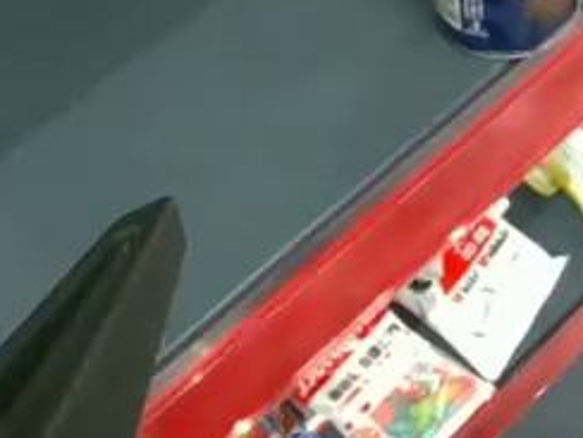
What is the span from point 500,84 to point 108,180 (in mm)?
175

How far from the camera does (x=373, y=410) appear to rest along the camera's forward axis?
2.194 feet

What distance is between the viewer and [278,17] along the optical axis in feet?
1.254

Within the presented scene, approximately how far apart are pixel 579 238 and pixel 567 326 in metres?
0.089

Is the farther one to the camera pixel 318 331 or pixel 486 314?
pixel 486 314

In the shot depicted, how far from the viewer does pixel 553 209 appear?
0.741 m

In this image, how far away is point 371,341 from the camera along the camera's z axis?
2.233ft

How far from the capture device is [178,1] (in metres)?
0.406

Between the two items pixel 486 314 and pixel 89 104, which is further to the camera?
pixel 486 314

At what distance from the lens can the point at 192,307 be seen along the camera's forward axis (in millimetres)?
316

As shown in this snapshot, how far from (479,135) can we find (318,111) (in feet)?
0.233

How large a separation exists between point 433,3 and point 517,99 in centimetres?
6.6

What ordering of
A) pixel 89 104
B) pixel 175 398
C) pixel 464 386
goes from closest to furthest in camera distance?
pixel 175 398 < pixel 89 104 < pixel 464 386

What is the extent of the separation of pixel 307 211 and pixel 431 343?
1.362ft

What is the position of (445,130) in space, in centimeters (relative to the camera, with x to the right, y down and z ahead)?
(6.6, -3.7, 32.5)

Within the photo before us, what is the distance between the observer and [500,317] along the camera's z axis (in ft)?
2.255

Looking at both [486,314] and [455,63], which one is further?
[486,314]

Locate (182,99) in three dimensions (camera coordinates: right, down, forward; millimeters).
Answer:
(-47, -54, 372)

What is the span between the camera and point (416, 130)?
32.7 centimetres

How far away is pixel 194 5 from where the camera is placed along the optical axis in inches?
15.78

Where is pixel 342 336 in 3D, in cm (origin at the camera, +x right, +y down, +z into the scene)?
(2.3, 5.0, 33.1)

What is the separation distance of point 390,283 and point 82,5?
21.7 cm

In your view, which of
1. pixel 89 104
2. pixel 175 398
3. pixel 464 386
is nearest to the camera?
pixel 175 398
